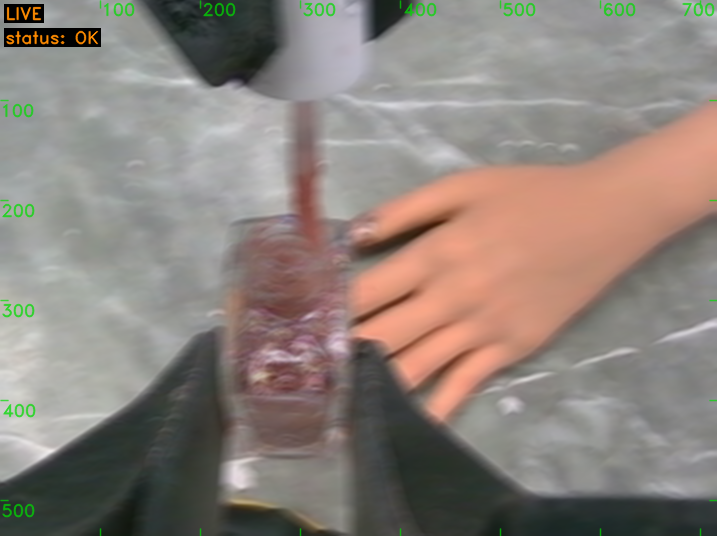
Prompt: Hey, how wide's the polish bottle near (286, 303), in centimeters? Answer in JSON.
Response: {"estimate_cm": 2.0}

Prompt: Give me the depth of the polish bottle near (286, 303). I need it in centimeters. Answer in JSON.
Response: {"estimate_cm": 13.2}

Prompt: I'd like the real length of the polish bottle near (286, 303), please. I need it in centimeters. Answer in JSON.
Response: {"estimate_cm": 4.2}

